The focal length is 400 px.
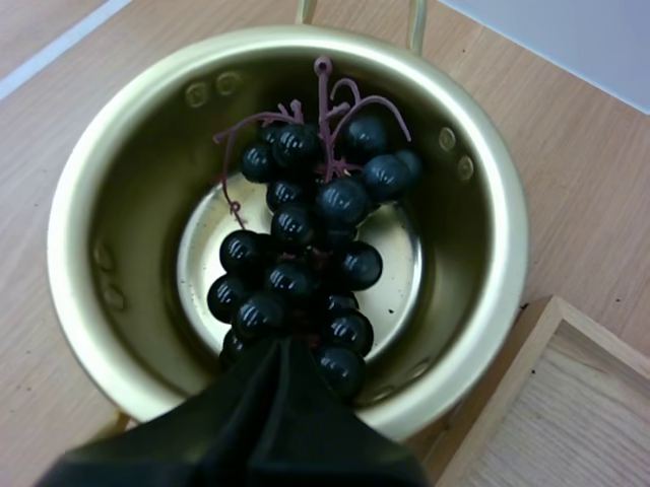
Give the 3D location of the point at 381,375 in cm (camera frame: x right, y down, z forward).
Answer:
(2.1, 4.9, 15.1)

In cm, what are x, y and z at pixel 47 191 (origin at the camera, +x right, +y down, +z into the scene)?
(-15.6, -3.1, 21.6)

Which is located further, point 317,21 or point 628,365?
point 317,21

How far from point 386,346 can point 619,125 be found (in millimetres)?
196

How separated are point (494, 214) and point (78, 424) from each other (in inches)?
7.80

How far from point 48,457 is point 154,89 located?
6.53 inches

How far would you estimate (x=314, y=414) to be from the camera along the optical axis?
2.70 inches

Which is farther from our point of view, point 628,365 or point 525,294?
point 525,294

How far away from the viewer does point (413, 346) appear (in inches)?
6.56

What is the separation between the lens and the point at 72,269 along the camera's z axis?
0.420ft

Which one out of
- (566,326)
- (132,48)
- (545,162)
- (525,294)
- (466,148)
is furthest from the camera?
(132,48)

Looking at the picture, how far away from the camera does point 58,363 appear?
0.610ft

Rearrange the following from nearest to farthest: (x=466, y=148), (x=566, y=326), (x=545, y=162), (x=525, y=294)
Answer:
(x=466, y=148)
(x=566, y=326)
(x=525, y=294)
(x=545, y=162)

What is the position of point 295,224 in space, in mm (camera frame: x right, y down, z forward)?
(-13, -9, 152)

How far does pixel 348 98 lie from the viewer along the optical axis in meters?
0.173

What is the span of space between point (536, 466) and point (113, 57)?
32.2 cm

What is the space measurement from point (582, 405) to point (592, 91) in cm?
18.8

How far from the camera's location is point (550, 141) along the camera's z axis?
0.229 metres

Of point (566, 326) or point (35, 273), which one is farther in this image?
point (35, 273)

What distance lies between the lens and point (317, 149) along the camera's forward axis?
171 mm

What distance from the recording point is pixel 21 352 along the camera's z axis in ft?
0.615

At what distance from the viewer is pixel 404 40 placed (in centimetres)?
25.4

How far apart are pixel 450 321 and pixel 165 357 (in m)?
0.107
